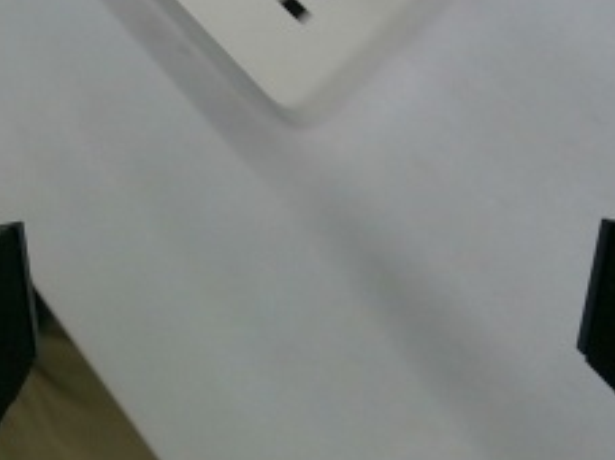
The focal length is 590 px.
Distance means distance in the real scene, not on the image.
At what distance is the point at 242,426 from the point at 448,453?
77 millimetres

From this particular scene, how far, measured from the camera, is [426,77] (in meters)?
0.232

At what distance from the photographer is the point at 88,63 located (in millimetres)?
256

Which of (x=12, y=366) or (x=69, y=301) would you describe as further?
(x=69, y=301)

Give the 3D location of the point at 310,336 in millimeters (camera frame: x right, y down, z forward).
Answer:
(0, 41, 233)

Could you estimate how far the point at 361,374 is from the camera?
0.750 feet

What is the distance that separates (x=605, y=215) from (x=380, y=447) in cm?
11.7

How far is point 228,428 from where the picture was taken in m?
0.235

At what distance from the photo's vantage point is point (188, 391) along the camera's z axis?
0.239 m

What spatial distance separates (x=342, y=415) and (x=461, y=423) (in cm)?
4.3

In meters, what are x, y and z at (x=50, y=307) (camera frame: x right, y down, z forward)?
(-0.114, 0.034, 0.251)

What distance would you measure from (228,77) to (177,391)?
132 millimetres

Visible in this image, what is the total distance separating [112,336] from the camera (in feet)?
0.805

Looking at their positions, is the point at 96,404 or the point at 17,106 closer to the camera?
the point at 17,106

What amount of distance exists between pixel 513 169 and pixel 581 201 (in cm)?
2.5

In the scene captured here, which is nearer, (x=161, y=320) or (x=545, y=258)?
(x=545, y=258)

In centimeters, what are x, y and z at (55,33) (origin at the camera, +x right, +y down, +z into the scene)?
(-11.7, -9.2, 26.0)

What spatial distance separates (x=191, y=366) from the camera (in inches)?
9.42

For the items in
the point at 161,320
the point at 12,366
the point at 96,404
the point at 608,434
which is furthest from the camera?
the point at 96,404

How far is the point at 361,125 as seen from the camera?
0.769 feet

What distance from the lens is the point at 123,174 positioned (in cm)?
24.9

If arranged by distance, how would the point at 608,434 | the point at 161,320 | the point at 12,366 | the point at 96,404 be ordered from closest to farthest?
the point at 12,366
the point at 608,434
the point at 161,320
the point at 96,404

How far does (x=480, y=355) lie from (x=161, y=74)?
0.172 meters
